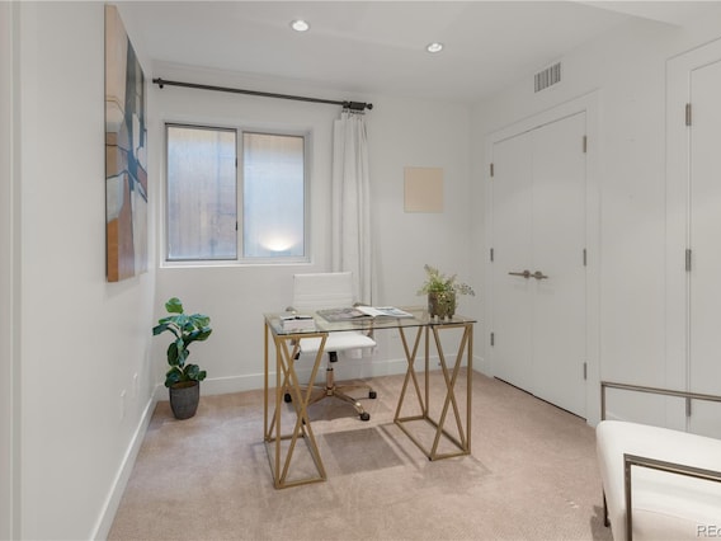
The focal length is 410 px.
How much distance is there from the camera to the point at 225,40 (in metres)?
2.94

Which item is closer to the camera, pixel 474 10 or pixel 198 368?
pixel 474 10

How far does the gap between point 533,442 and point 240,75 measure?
3602 millimetres

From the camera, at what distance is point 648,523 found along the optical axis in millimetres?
1213

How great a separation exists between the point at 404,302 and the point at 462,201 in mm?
1231

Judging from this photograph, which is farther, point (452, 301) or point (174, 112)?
point (174, 112)

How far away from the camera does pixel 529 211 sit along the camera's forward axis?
348 cm

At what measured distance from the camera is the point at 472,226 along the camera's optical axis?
4269 millimetres

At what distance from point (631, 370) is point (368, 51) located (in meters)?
2.88

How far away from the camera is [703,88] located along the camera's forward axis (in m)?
2.20

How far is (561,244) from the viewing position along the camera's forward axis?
10.4 ft

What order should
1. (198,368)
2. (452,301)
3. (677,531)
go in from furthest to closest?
(198,368) → (452,301) → (677,531)

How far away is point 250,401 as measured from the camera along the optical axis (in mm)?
3402

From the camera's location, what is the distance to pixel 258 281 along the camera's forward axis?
12.0ft

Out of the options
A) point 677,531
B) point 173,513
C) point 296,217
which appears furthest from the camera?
point 296,217

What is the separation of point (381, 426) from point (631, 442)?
65.5 inches

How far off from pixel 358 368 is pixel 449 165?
2.25m

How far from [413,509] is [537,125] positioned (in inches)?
117

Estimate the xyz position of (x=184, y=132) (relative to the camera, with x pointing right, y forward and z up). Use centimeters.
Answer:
(-153, 365, 120)

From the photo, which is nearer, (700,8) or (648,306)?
(700,8)

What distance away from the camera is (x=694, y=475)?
3.78 feet

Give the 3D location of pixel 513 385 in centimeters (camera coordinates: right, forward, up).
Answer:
(140, 373, -105)

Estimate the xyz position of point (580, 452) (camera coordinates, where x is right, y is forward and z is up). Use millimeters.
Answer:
(1353, 2495, -1117)
